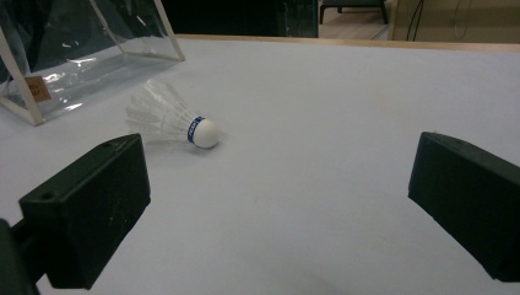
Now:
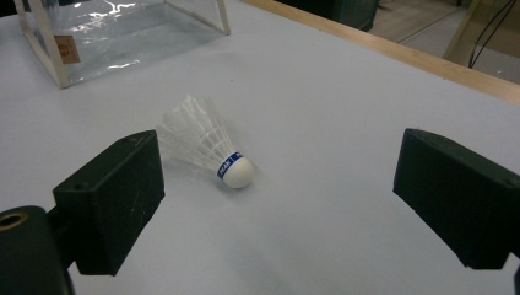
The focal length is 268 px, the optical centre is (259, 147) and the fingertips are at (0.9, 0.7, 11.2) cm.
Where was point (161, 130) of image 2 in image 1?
[130, 111]
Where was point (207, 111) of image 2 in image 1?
[169, 91]
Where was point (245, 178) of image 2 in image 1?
[212, 135]
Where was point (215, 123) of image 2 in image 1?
[177, 98]
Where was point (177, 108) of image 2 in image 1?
[141, 91]
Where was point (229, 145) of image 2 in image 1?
[193, 113]
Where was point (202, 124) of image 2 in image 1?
[167, 100]
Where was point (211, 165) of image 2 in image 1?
[182, 136]
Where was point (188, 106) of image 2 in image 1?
[150, 87]
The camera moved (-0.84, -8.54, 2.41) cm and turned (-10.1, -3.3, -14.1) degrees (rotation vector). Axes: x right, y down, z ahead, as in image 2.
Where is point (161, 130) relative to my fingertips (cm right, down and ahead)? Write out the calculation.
Same point in image 1: (130, 111)
Lens distortion: small
Without the rotation = (130, 111) rotated by (10.1, 3.3, 14.1) degrees = (161, 33)
Shift in y = 33 - 130 = -97 px
Pixels from centre = 33 - 147 = -114 px
Depth = (focal length * move down - pixels from centre * move ahead) / shift = (268 * (-8.54) - (-114) * 2.41) / (-97) = (-2288.72 - (-274.74)) / (-97) = -2013.98 / (-97) = 20.8 cm
Right of the camera = (x - centre x) * depth / focal length = (161 - 259) * 20.8 / 268 = -7.6 cm
Down from the camera = (y - centre y) * depth / focal length = (130 - 147) * 20.8 / 268 = -1.3 cm
Offset = (right, down, depth) - fingertips = (-7.6, -1.3, 20.8) - (0.9, 0.7, 11.2) = (-8.5, -2.0, 9.6) cm
Between the fingers? no
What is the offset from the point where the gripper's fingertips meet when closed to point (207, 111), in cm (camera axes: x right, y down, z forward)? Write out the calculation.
Same point in image 1: (169, 91)
Lens distortion: small
Without the rotation = (169, 91) rotated by (10.1, 3.3, 14.1) degrees = (204, 21)
Shift in y = 21 - 111 = -90 px
Pixels from centre = 21 - 147 = -126 px
Depth = (focal length * move down - pixels from centre * move ahead) / shift = (268 * (-8.54) - (-126) * 2.41) / (-90) = (-2288.72 - (-303.66)) / (-90) = -1985.06 / (-90) = 22.1 cm
Right of the camera = (x - centre x) * depth / focal length = (207 - 259) * 22.1 / 268 = -4.3 cm
Down from the camera = (y - centre y) * depth / focal length = (111 - 147) * 22.1 / 268 = -3.0 cm
Offset = (right, down, depth) - fingertips = (-4.3, -3.0, 22.1) - (0.9, 0.7, 11.2) = (-5.2, -3.7, 10.9) cm
Between the fingers? no
